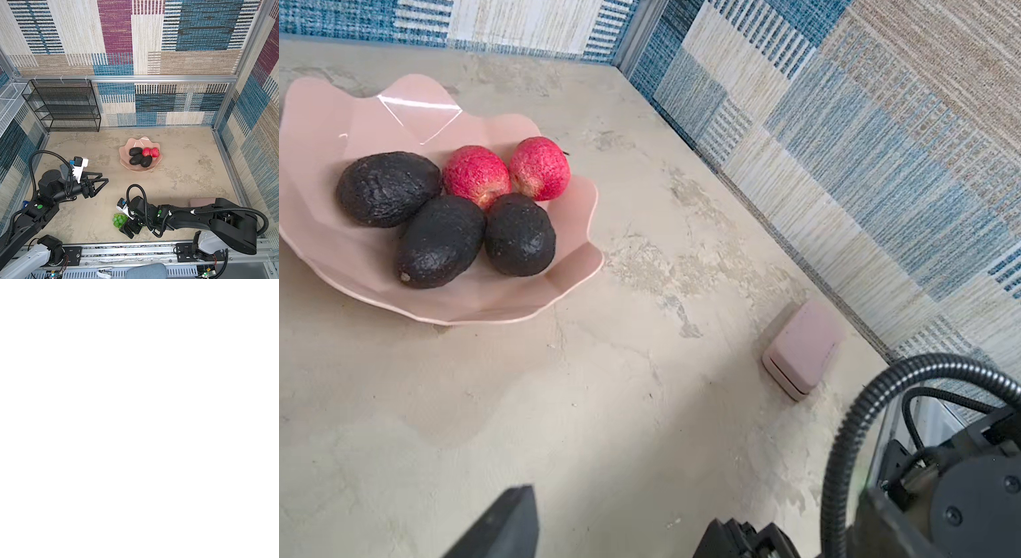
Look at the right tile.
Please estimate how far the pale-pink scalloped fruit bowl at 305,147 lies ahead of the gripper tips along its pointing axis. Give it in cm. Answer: 26.9 cm.
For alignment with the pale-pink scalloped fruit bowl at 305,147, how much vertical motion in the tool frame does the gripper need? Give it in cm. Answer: Up: 0.7 cm.
